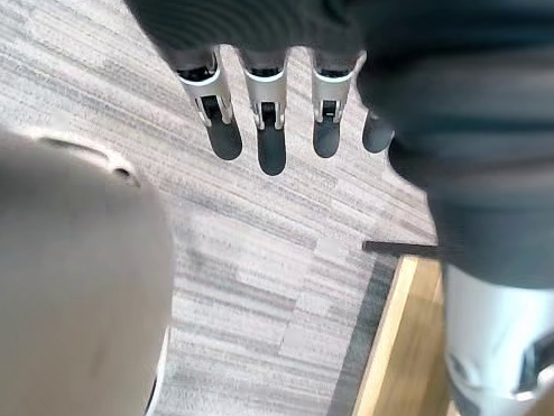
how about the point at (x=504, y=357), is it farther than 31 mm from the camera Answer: yes
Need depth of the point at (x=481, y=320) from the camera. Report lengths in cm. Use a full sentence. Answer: In camera coordinates, the point at (x=481, y=320) has a depth of 6.7 cm.
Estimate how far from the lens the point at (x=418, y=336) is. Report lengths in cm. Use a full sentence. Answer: The point at (x=418, y=336) is at a depth of 56.3 cm.
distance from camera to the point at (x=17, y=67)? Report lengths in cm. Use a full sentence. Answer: Measured from the camera, the point at (x=17, y=67) is 45.1 cm away.
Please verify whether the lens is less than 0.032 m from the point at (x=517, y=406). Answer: no
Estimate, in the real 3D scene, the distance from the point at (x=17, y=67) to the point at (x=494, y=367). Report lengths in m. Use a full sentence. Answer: The estimated distance from the point at (x=494, y=367) to the point at (x=17, y=67) is 0.577 m.
